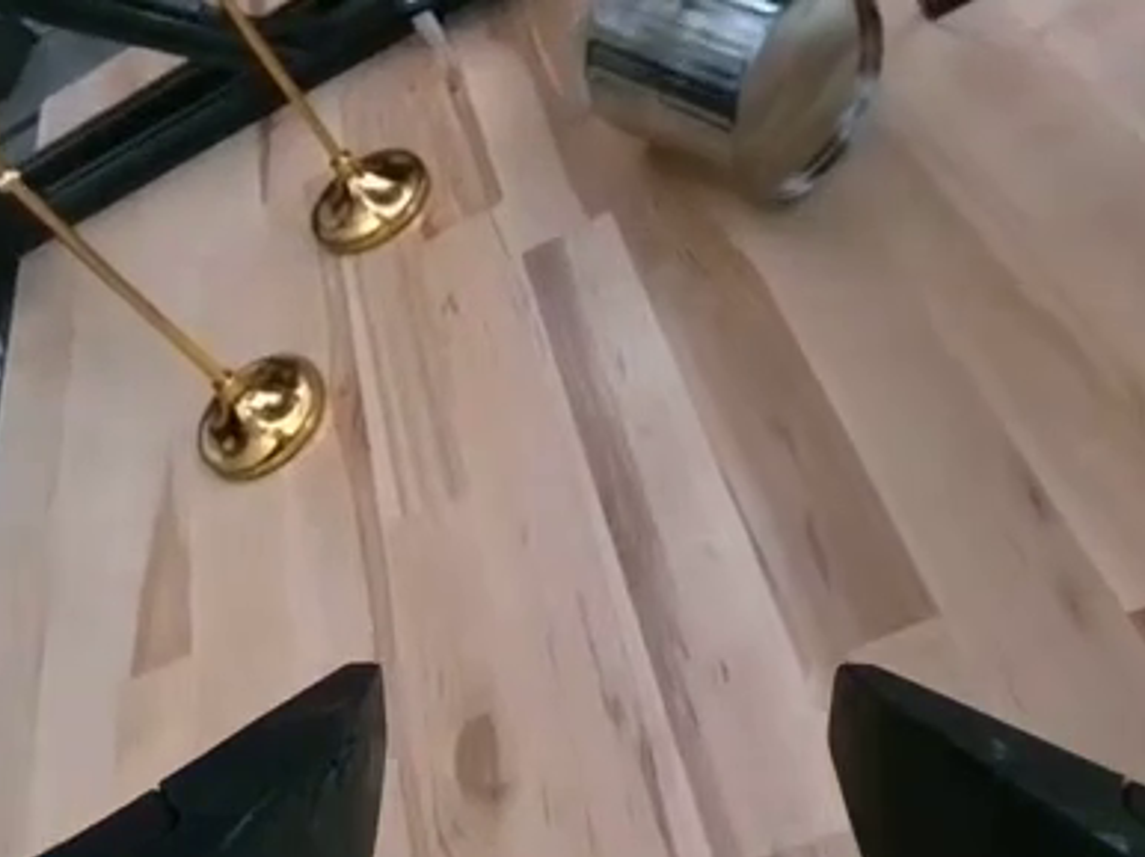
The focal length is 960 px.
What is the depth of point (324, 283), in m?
0.480
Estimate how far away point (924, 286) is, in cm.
34.0
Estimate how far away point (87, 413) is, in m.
0.509
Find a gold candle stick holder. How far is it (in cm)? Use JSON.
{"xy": [262, 416], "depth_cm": 43.5}
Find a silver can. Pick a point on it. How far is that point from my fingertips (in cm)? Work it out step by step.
Where the fingertips would meet: pixel (628, 696), depth ≈ 10.9 cm
Silver can: pixel (737, 78), depth ≈ 34.2 cm
Ahead = object depth − fingertip depth = 34.2 − 10.9 = 23.3 cm
Right of the fingertips ≈ 6.2 cm
Down from the fingertips ≈ -18.1 cm
Distance = √(ahead² + right² + down²) = √(23.3² + 6.2² + (-18.1)²) = 30.1 cm
